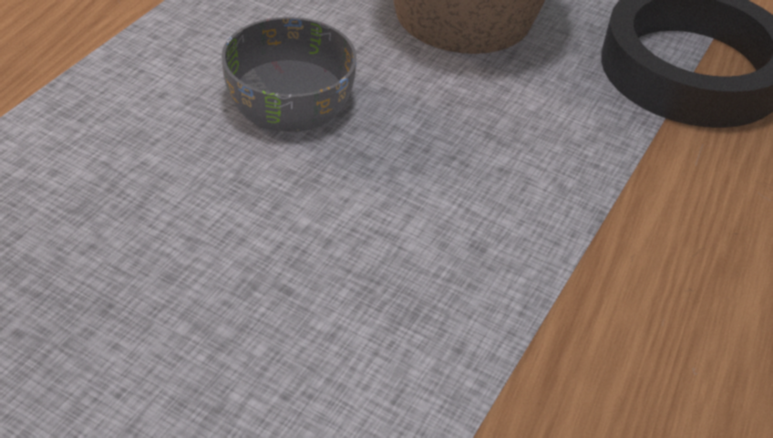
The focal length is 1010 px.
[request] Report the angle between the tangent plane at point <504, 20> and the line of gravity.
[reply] About 12°.
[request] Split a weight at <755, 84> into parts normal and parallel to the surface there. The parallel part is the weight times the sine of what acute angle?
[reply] About 1°.
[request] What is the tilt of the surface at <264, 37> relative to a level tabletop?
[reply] About 84°.
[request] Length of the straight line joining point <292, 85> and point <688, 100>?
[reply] About 206 mm.
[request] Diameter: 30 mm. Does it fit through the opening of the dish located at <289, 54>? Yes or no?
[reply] Yes.
